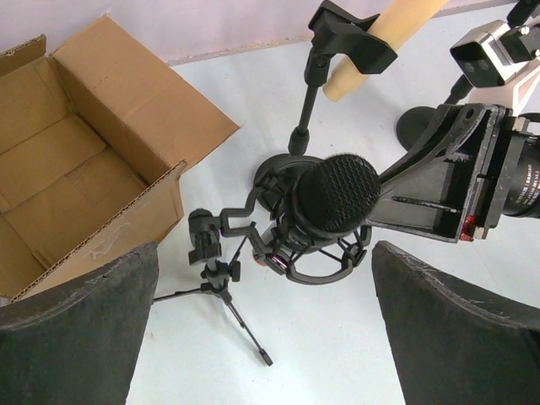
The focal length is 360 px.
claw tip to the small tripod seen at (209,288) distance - 37 cm.
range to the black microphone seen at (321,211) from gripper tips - 8 cm.
